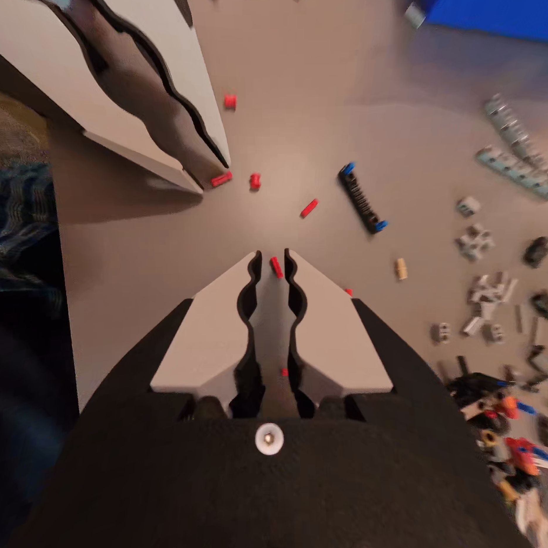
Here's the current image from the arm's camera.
The spot at column 358, row 357 is at a depth of 2.8 inches.
Measured from the camera, the table at pixel column 326, row 69 is 7.5 inches away.
The 3D distance between the table at pixel column 326, row 69 and the spot at column 31, row 56 comes to 7.3 inches.
The range from the camera to the half-built model at pixel column 494, row 420 is 6.3 inches.
